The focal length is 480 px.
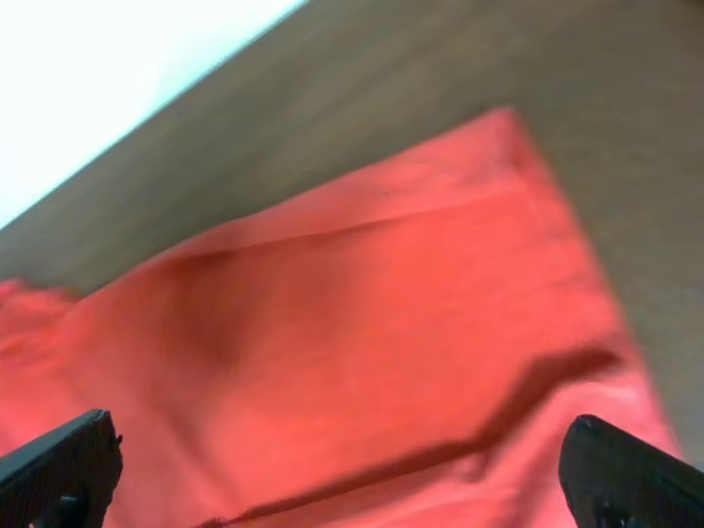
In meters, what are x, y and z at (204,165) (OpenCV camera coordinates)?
(-0.135, -0.091, 0.431)

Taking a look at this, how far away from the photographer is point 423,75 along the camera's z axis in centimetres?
34.9

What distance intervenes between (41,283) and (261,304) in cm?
30.5

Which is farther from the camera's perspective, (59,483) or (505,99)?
(505,99)

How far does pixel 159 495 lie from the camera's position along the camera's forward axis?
373 mm

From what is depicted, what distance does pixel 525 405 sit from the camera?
0.270 meters

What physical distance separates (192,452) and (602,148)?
355mm

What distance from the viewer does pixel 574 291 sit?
269 mm

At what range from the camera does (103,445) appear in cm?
8.8

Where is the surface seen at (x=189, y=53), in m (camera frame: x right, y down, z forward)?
(-0.149, -0.193, 0.430)

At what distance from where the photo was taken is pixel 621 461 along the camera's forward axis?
0.255 feet

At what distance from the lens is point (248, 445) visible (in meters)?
0.344

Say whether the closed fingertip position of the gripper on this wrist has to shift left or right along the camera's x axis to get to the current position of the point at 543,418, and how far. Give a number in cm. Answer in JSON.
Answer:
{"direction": "right", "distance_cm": 10.8}

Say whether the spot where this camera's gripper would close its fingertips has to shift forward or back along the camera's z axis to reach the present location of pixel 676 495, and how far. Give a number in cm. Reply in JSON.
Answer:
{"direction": "back", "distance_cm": 2.9}

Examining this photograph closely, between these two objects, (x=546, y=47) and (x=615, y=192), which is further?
(x=546, y=47)

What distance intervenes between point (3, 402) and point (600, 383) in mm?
508

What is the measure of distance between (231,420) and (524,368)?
213 mm

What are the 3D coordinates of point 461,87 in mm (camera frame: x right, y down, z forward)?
(76, -123, 332)

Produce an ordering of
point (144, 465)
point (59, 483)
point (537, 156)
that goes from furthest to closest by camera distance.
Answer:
point (144, 465)
point (537, 156)
point (59, 483)

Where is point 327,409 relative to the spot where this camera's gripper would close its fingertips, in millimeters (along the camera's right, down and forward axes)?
(-14, 64, 227)

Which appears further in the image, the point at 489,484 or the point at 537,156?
the point at 537,156

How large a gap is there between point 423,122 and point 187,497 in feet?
1.090

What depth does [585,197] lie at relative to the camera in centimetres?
28.0

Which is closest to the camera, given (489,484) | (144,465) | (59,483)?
(59,483)

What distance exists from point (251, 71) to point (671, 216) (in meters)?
0.347

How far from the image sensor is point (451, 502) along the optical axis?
27.8cm

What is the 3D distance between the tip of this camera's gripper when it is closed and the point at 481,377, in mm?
206
